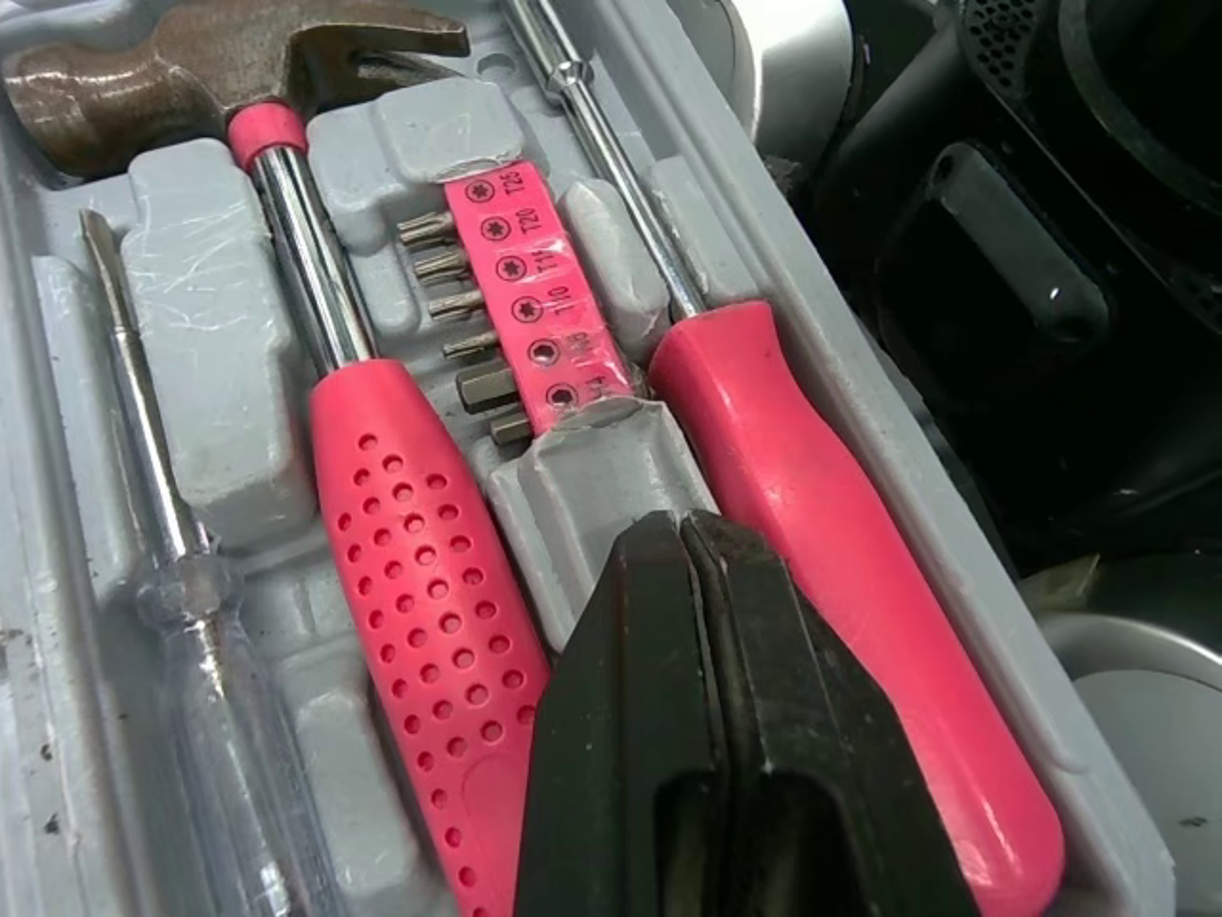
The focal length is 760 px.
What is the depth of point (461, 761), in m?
0.094
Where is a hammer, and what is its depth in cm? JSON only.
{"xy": [226, 67], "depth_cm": 12.8}
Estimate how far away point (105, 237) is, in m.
0.119
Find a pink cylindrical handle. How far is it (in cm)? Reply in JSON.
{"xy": [455, 660], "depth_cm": 9.6}
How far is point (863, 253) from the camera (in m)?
0.224
